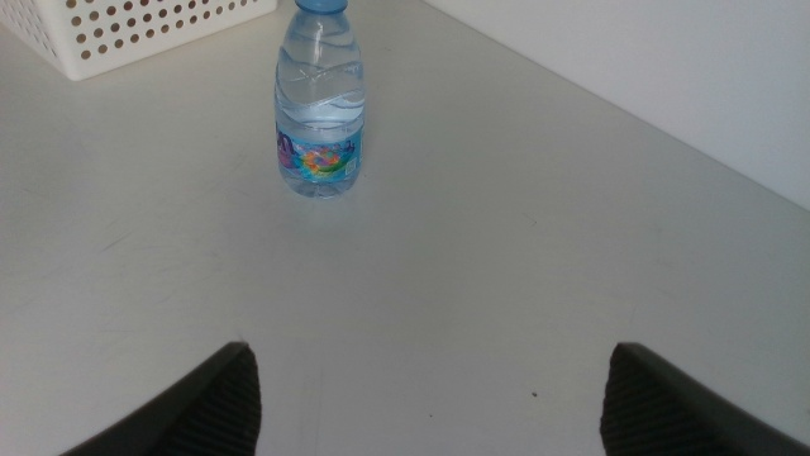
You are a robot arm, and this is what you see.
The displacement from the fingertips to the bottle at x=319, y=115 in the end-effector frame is 6.7 centimeters to the left, 0.5 centimeters up and 29.9 centimeters forward.
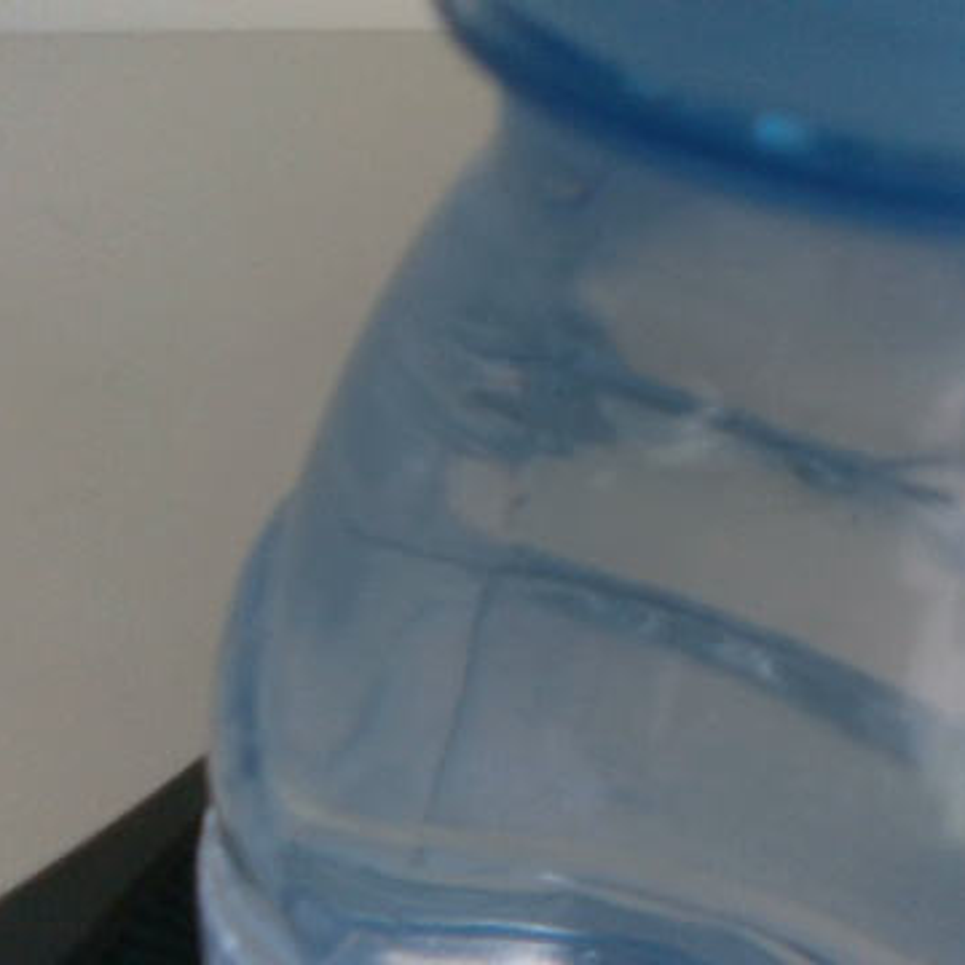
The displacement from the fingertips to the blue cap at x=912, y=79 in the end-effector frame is 8.6 centimeters to the right, 5.6 centimeters up and 30.7 centimeters forward.
